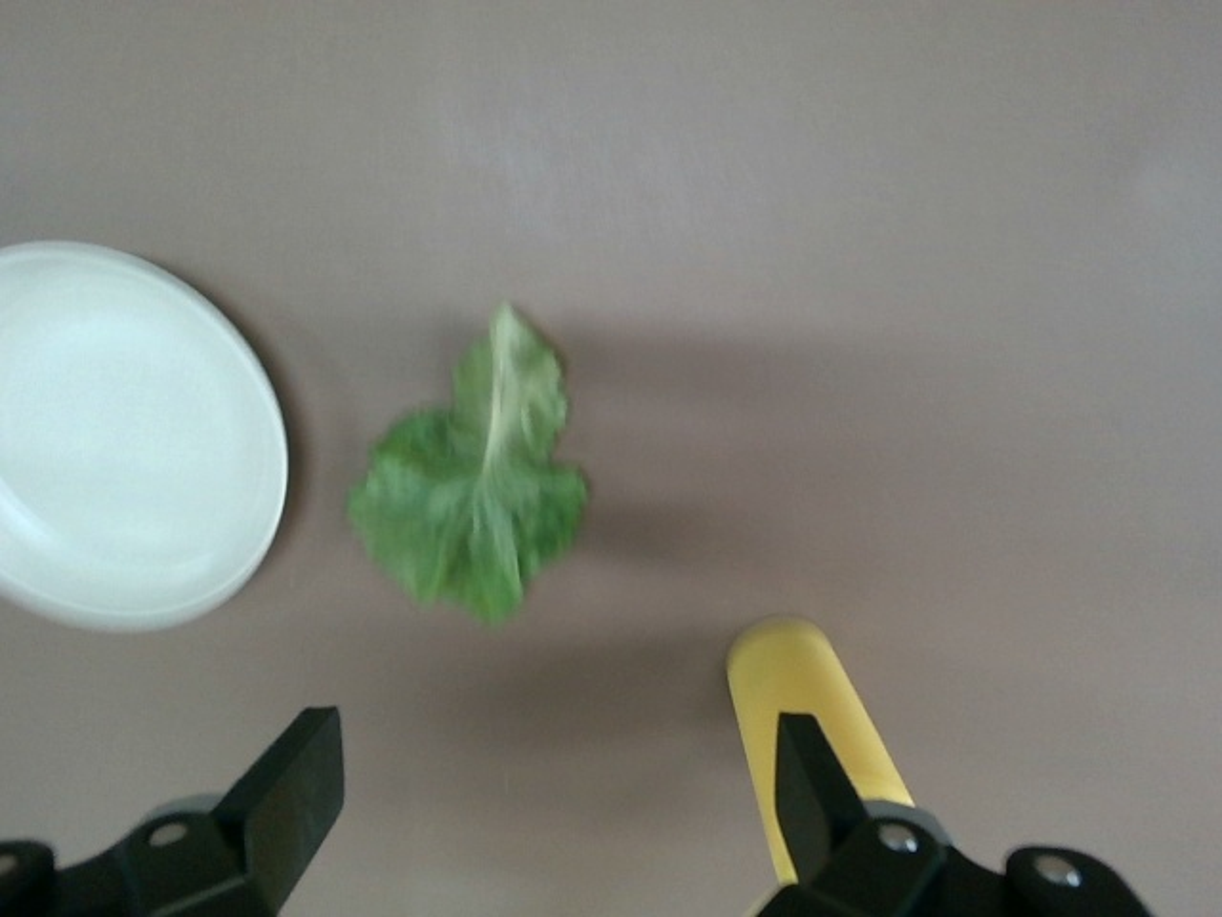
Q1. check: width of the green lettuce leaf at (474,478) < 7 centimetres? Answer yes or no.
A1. No.

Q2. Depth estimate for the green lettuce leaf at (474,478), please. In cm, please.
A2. 40.0 centimetres.

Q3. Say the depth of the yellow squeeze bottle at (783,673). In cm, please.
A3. 38.7 centimetres.

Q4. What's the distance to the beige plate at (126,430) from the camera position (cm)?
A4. 39.0 centimetres.

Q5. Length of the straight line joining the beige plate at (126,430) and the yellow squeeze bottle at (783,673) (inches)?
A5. 14.6 inches.

